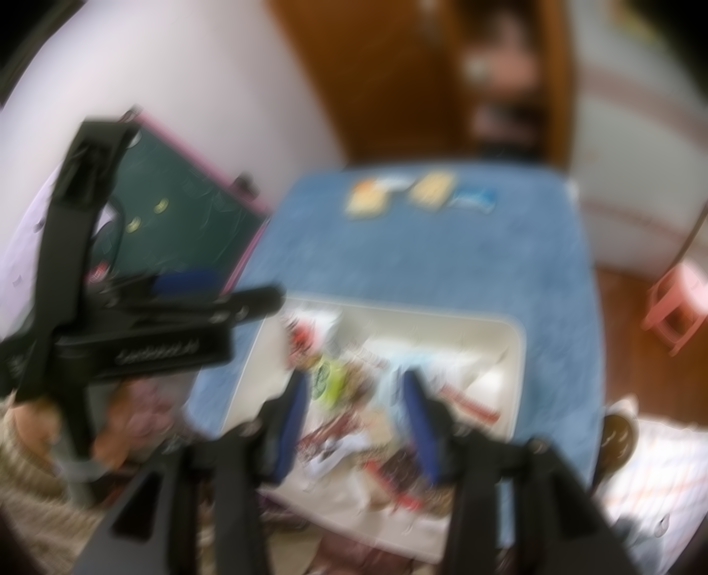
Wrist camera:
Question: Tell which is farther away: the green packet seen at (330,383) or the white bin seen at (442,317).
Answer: The green packet

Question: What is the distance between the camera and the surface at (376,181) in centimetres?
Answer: Around 50.9 centimeters

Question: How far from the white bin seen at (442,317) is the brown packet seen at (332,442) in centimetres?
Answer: Around 18.2 centimeters

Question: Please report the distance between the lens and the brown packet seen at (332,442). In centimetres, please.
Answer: Around 27.1 centimeters

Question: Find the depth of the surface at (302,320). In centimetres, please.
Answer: Around 34.8 centimeters

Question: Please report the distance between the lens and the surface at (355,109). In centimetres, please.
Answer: Around 134.9 centimeters

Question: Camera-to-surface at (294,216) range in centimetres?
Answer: Around 59.5 centimeters

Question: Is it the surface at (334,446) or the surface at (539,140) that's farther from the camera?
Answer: The surface at (539,140)

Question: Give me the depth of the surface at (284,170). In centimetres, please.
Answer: Around 129.1 centimeters

